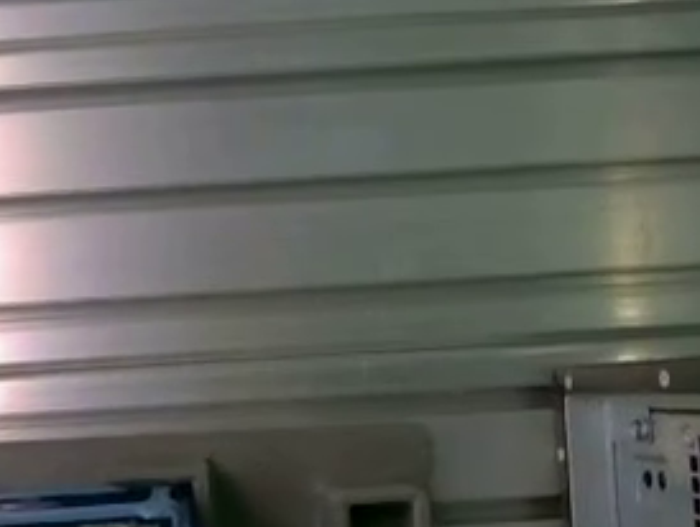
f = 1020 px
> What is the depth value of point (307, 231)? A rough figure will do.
Point (307, 231) is at a depth of 37 cm.
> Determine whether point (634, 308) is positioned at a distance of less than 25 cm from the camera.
no
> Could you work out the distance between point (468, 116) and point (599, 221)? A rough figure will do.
A string stretched from point (468, 116) to point (599, 221) would measure 6 cm.
